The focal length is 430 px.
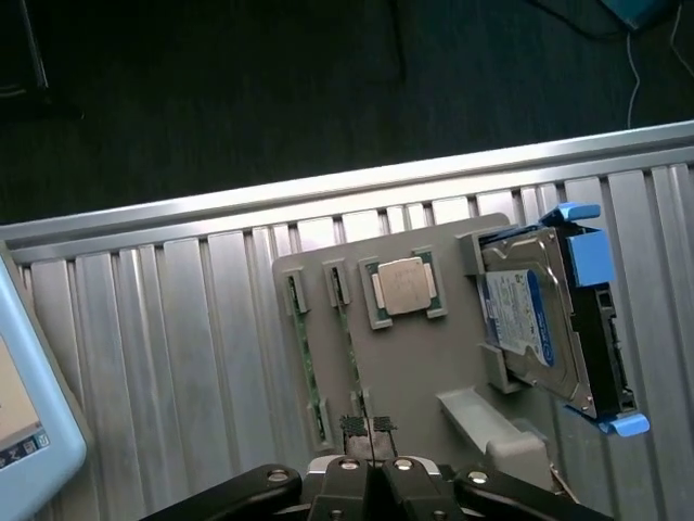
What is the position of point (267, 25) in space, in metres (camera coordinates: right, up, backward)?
(-0.233, 0.709, -1.252)

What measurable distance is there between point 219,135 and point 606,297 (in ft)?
3.897

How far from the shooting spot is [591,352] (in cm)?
21.7

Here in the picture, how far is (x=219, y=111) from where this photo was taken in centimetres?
123.0

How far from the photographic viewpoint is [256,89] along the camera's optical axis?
1.237 meters

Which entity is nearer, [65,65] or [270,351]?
[270,351]

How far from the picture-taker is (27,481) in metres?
0.326

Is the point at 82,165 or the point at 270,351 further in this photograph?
the point at 82,165

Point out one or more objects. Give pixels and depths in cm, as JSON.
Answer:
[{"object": "ram", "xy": [351, 347], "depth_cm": 35.7}]

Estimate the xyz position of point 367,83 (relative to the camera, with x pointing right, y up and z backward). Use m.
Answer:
(0.061, 0.533, -1.244)

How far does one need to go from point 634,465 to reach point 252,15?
1.378 m

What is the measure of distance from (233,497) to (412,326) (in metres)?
0.284

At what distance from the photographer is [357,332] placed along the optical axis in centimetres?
36.2

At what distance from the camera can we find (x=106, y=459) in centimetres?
36.7

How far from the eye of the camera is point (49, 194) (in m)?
1.206

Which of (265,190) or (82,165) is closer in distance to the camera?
(265,190)

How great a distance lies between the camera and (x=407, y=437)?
0.358 meters

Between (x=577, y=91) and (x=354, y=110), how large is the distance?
26.34 inches
